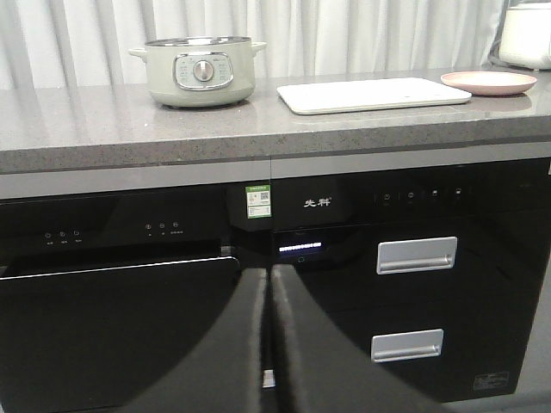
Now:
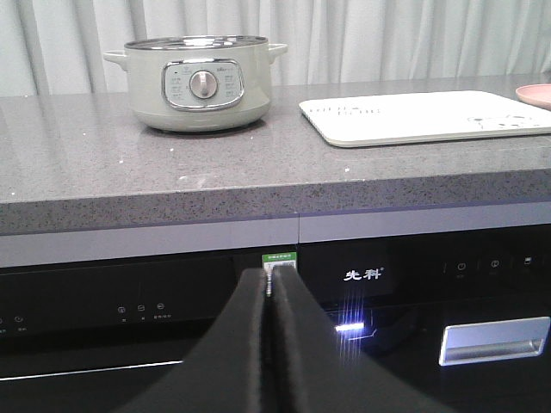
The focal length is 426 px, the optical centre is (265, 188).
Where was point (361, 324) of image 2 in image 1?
[319, 243]
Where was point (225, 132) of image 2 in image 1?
[219, 108]
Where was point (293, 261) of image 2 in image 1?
[267, 192]
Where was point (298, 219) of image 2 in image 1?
[270, 161]
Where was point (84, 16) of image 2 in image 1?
[106, 22]
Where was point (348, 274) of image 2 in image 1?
[306, 202]
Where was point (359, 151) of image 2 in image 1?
[315, 116]
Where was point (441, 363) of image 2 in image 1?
[378, 272]
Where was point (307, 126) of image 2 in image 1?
[281, 102]
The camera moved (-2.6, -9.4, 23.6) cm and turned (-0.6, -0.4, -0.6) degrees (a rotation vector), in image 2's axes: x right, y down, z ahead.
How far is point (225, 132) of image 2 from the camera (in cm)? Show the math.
Match in image 1: (219, 108)
Lens distortion: small
Corrected for the turn = (219, 108) rotated by (0.6, 0.4, 0.6) degrees = (223, 103)
Parallax in y = 103 - 132 = -29 px
Pixels from centre = 103 - 188 = -85 px
Depth = (focal length × move down - pixels from centre × move ahead) / parallax = (426 × (-9.4) - (-85) × 23.6) / (-29) = (-4004.4 - (-2006)) / (-29) = -1998.4 / (-29) = 68.9 cm
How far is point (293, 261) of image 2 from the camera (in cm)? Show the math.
Match in image 1: (267, 192)
Lens distortion: small
Corrected for the turn = (267, 192) rotated by (0.6, 0.4, 0.6) degrees = (270, 188)
Parallax in y = 188 - 261 = -73 px
Pixels from centre = 188 - 188 = 0 px
Depth = (focal length × move down - pixels from centre × move ahead) / parallax = (426 × (-9.4) - 0 × 23.6) / (-73) = (-4004.4 - 0) / (-73) = -4004.4 / (-73) = 54.9 cm
